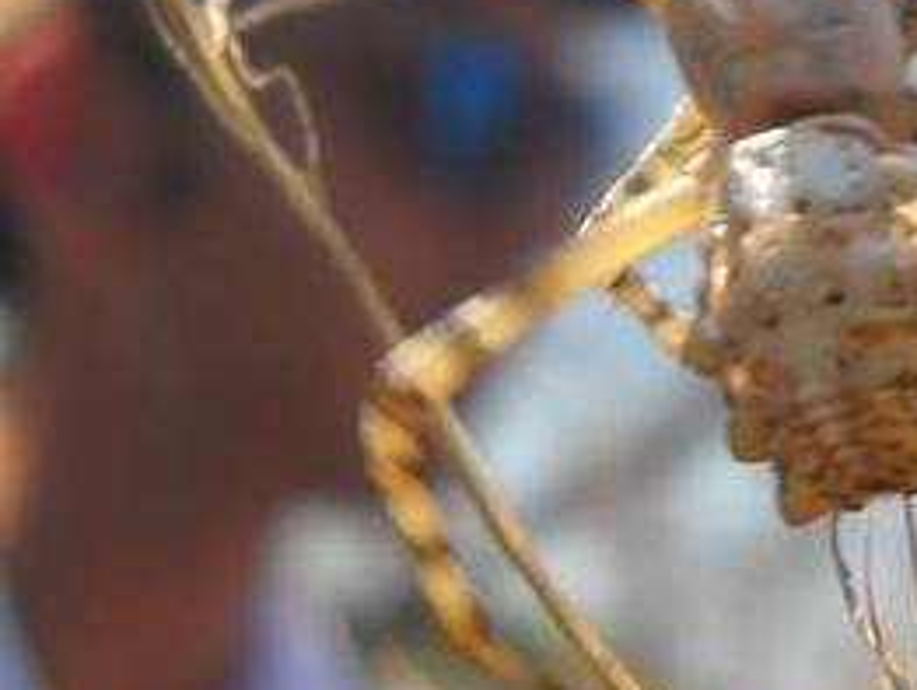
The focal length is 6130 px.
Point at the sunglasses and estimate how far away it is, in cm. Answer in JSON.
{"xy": [470, 106], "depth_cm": 203.1}
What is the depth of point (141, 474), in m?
1.91
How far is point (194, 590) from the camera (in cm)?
190.5
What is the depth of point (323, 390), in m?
1.93
